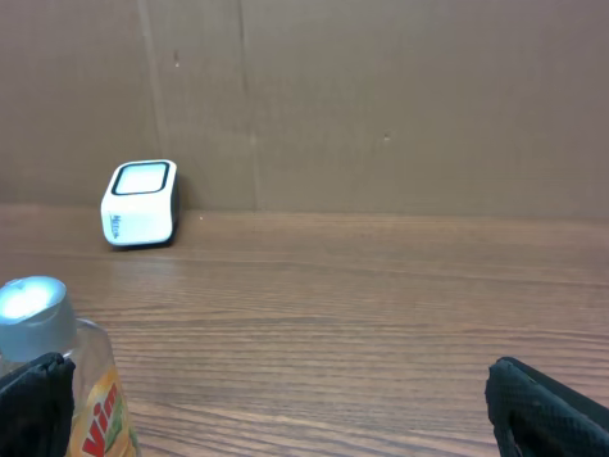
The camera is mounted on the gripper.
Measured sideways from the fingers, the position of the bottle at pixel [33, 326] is 4 inches left.
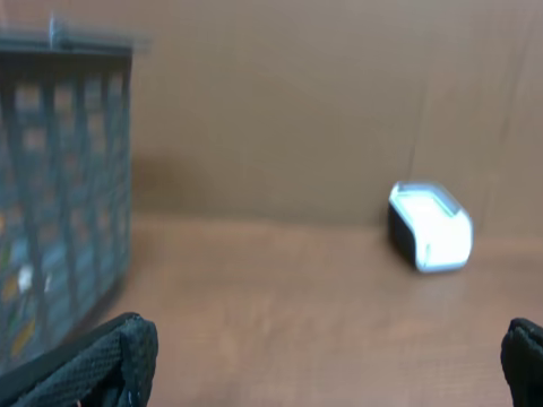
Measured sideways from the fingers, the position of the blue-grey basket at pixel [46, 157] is 8 inches left.
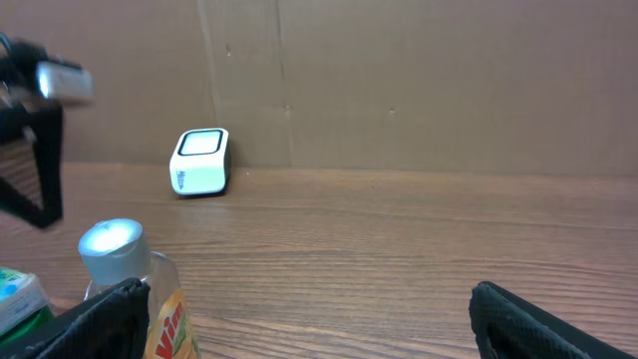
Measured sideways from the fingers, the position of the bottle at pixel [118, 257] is 4 inches left.
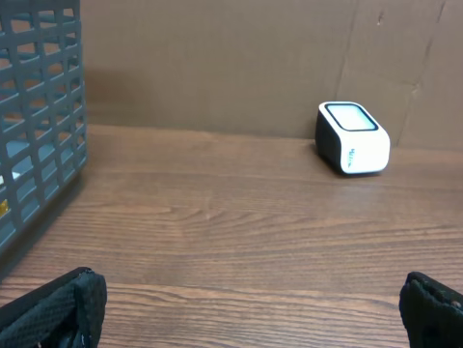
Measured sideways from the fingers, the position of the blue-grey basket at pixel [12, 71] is 7 inches left.
